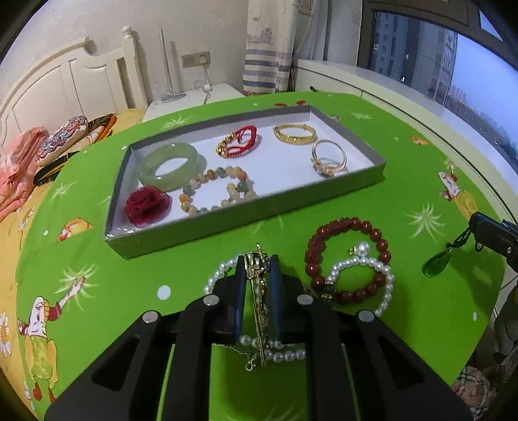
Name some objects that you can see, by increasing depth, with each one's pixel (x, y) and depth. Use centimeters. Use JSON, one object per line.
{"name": "white pearl necklace", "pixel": [288, 355], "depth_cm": 10.3}
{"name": "white pearl bracelet", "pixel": [288, 355], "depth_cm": 10.3}
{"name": "white pearl necklace", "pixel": [378, 266], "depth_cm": 13.3}
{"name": "white pearl bracelet", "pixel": [219, 273], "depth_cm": 14.2}
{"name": "multicolored bead bracelet", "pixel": [316, 244], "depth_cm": 15.2}
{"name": "red fabric rose", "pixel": [147, 204], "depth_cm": 16.4}
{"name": "multicolored bead bracelet", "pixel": [242, 191], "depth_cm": 18.5}
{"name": "green jade bangle", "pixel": [172, 180], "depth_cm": 19.6}
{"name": "gold bangle", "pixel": [326, 170], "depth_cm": 20.6}
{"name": "gray shallow box", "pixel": [283, 176], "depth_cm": 21.3}
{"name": "red braided bracelet", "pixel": [222, 149], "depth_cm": 24.2}
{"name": "gold bangle", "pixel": [289, 139], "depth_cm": 25.2}

